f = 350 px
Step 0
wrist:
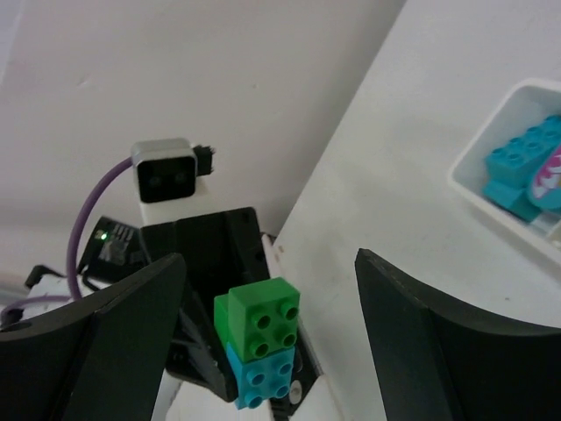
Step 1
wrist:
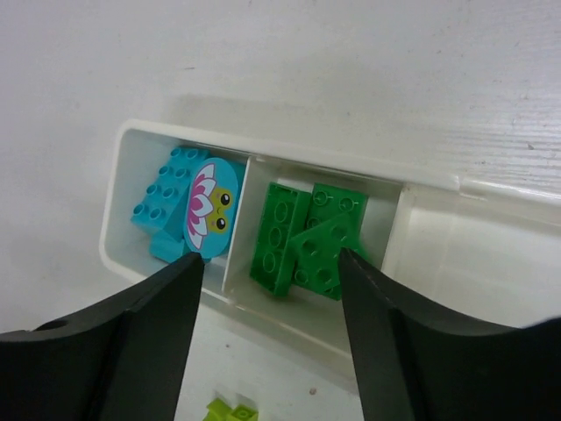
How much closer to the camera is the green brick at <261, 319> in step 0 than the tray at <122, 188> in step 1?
5.4 centimetres
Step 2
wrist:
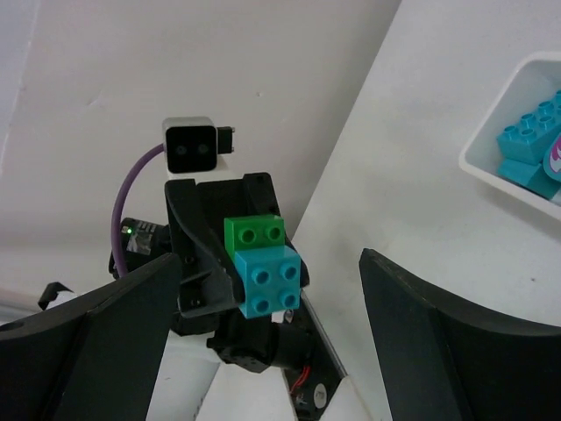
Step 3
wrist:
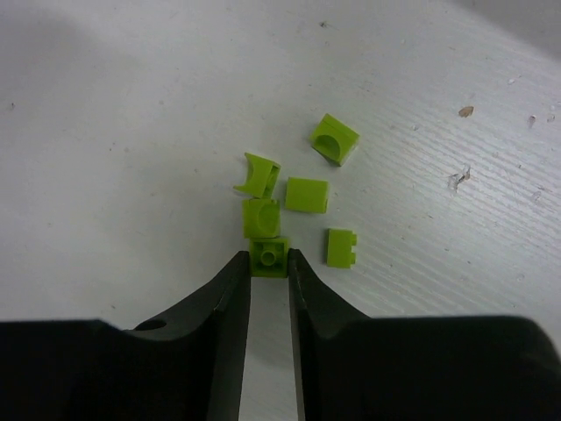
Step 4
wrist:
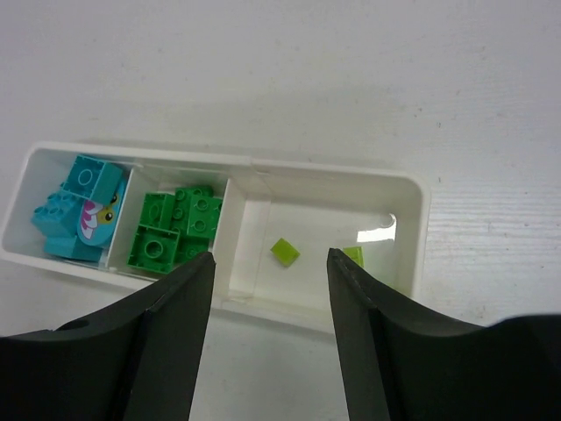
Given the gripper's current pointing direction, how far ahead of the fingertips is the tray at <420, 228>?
approx. 3.6 centimetres
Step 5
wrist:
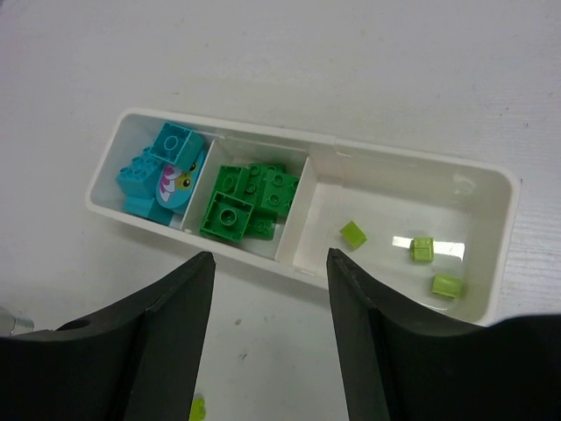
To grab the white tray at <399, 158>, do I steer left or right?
right
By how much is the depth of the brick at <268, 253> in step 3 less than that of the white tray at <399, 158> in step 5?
7.9 centimetres
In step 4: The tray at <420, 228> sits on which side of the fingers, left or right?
right
